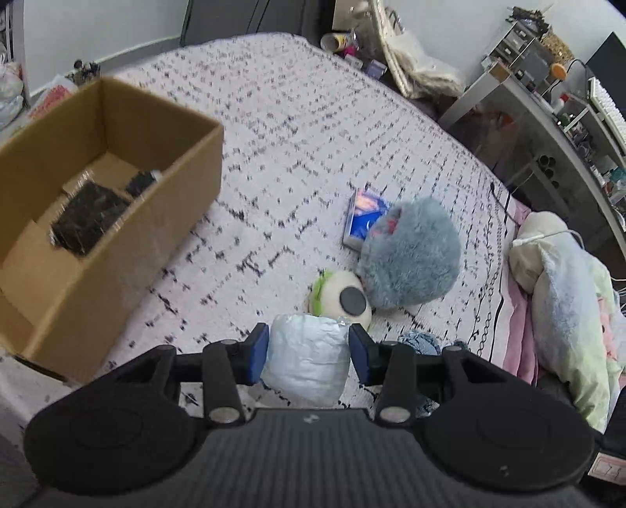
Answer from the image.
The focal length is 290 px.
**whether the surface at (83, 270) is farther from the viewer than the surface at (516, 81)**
No.

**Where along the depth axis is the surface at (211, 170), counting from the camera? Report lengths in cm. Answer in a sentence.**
In camera coordinates, the surface at (211, 170) has a depth of 19.7 centimetres.

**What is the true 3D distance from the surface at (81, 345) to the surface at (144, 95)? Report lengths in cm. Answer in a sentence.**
In the real scene, the surface at (81, 345) and the surface at (144, 95) are separated by 19.0 centimetres, point to point.

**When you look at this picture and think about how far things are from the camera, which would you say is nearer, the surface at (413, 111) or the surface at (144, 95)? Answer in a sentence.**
Of the two, the surface at (413, 111) and the surface at (144, 95), the one nearest the camera is the surface at (144, 95).

